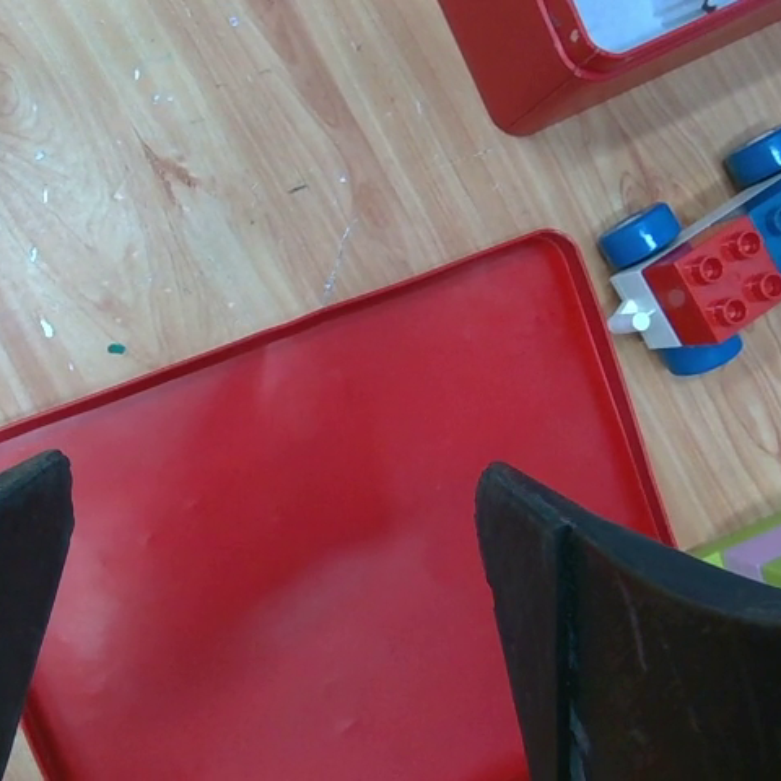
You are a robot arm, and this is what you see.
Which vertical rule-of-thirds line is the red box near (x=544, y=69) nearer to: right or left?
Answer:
right
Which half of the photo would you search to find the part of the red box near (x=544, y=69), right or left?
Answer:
right
